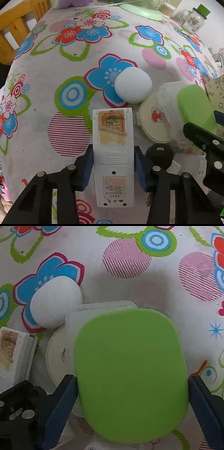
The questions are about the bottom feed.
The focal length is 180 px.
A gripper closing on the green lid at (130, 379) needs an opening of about 7.2 centimetres.
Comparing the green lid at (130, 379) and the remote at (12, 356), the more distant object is the remote.
